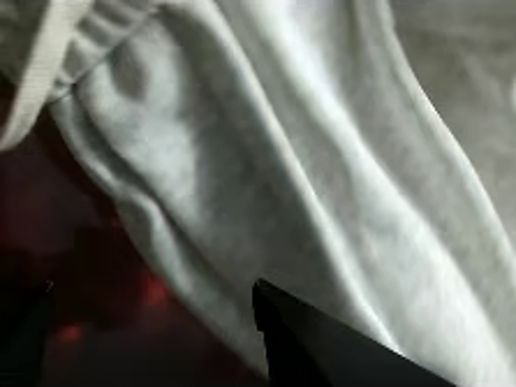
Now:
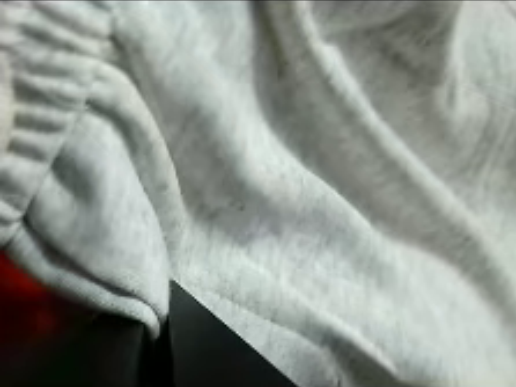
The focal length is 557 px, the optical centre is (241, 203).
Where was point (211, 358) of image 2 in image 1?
on the gripper
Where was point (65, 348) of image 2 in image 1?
on the gripper
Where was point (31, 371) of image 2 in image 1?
on the gripper
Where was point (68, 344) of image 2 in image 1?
on the gripper
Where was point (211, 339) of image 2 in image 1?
on the gripper
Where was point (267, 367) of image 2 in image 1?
on the gripper
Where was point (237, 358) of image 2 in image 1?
on the gripper
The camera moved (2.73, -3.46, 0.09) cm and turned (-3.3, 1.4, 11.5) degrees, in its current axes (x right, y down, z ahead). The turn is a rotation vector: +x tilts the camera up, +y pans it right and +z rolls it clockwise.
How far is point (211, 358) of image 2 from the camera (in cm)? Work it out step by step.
In image 1: it moves with the camera, so can't triangulate
Depth ≈ 11.0 cm
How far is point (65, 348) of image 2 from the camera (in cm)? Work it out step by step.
In image 1: it moves with the camera, so can't triangulate
Depth ≈ 11.4 cm
